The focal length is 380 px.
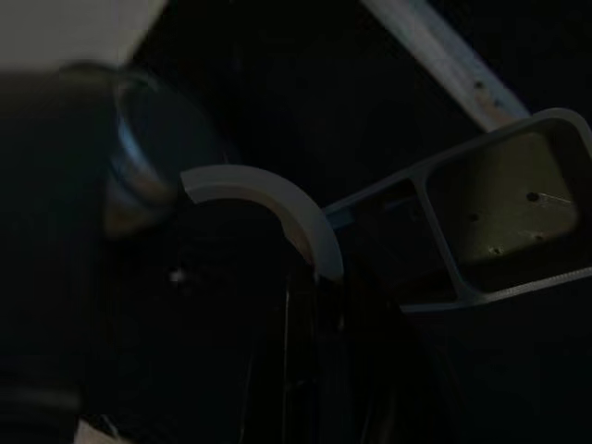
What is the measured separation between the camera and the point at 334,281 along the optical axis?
0.095 meters

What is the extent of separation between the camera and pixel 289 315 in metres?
0.082

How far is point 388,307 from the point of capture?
3.26 inches

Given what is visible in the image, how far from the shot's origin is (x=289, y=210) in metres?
0.104

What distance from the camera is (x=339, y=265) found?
98 millimetres

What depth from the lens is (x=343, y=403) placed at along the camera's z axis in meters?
0.075

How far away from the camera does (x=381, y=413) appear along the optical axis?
0.204 ft

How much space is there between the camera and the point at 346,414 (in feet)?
0.231
